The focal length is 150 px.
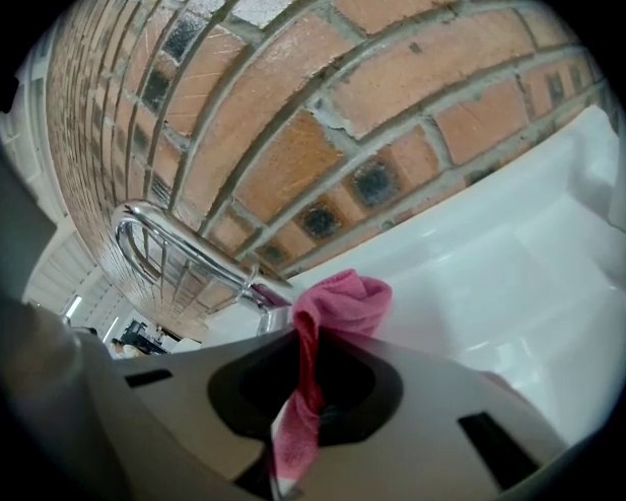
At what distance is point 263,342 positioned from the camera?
7.5cm

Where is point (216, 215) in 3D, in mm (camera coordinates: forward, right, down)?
(172, -123, -45)

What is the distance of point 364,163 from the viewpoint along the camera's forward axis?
115 mm

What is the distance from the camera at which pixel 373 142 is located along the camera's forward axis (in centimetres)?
10.2

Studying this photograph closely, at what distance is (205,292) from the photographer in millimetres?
338

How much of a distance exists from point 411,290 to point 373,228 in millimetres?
73

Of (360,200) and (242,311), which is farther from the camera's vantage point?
(242,311)

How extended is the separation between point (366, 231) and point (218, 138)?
0.177 m

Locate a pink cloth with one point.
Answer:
(335,304)

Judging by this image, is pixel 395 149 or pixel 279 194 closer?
pixel 395 149

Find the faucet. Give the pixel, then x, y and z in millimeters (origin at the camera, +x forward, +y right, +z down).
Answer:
(181, 237), at (102, -108, -10)

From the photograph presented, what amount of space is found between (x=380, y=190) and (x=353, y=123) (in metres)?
0.061

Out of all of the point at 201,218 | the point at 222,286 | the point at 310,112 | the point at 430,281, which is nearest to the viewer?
the point at 310,112

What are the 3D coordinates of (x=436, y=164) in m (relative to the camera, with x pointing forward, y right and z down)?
(0.101, 0.108, -0.074)

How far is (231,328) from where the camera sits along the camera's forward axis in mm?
337

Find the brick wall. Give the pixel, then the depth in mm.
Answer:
[320,125], 100 mm

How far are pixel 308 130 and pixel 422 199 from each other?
0.119 m

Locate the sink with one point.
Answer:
[512,276]

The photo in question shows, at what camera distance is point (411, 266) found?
0.445 feet

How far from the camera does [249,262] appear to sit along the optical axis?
221 millimetres

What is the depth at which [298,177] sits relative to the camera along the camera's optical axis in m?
0.131
